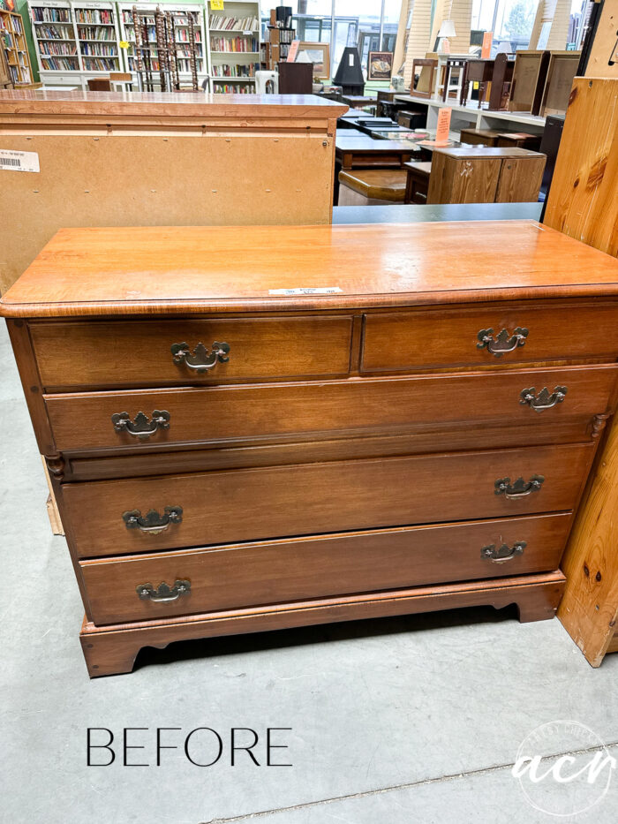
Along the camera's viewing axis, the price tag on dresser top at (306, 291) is 125 centimetres out.
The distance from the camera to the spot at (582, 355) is 139 centimetres.
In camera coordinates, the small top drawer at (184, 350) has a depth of 125 centimetres.
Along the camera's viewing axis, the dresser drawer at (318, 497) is 146 centimetres out.
